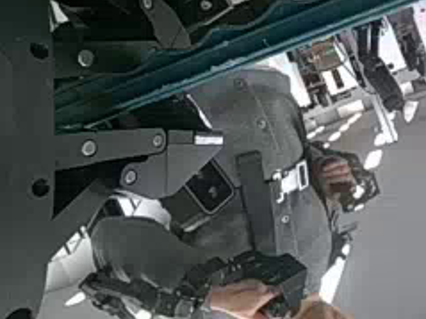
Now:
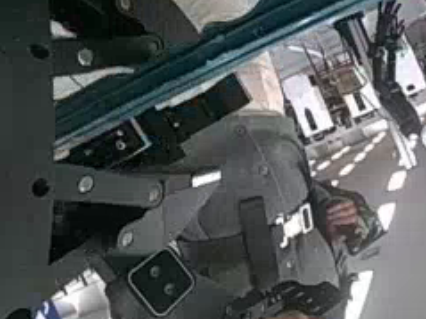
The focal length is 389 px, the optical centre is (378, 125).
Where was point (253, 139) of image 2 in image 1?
[253, 93]
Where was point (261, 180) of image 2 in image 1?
[259, 134]
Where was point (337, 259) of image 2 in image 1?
[331, 216]
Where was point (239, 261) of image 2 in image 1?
[237, 215]
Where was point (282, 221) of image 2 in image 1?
[279, 177]
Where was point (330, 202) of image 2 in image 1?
[325, 160]
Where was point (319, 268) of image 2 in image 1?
[313, 224]
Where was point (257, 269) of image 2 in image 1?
[254, 222]
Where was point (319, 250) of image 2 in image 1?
[314, 207]
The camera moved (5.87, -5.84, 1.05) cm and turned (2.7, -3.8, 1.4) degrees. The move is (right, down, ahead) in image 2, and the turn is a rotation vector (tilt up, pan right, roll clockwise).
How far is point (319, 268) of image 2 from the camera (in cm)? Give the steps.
Same point in image 1: (313, 224)
Lens distortion: small
Without the rotation = (313, 224) rotated by (-2.7, 3.8, -1.4) degrees = (341, 244)
Disparity in y = 244 − 268 = -24 px
Pixels from centre = 244 − 125 = 119 px
Depth = (focal length × move down − pixels from centre × move ahead) ÷ disparity = (389 × (-5.84) − 119 × 1.05) ÷ (-24) = (-2271.76 − 124.95) ÷ (-24) = -2396.71 ÷ (-24) = 99.9 cm
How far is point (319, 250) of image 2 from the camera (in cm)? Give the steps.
Same point in image 1: (314, 207)
Lens distortion: small
Without the rotation = (314, 207) rotated by (-2.7, 3.8, -1.4) degrees = (342, 227)
Disparity in x = 342 − 319 = 23 px
Pixels from centre = 342 − 378 = -36 px
Depth = (focal length × move right − pixels from centre × move ahead) ÷ disparity = (389 × 5.87 − (-36) × 1.05) ÷ 23 = (2283.43 − (-37.8)) ÷ 23 = 2321.23 ÷ 23 = 100.9 cm
